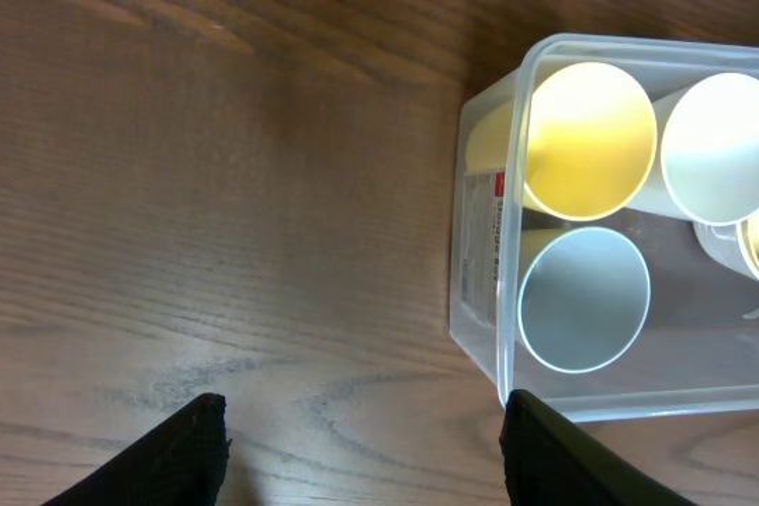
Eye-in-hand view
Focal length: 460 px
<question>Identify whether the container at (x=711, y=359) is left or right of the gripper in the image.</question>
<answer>right</answer>
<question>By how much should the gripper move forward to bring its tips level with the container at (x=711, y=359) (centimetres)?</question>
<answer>22.3 cm</answer>
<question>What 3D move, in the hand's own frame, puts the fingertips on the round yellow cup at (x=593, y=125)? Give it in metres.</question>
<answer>0.134 m to the right, 0.025 m up, 0.190 m forward</answer>
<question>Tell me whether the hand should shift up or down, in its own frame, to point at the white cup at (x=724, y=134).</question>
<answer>up</answer>
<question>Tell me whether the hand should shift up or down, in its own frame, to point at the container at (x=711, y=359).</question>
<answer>down</answer>
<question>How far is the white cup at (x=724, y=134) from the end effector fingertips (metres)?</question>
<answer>0.266 m</answer>
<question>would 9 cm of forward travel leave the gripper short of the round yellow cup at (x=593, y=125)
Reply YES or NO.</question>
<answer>YES</answer>
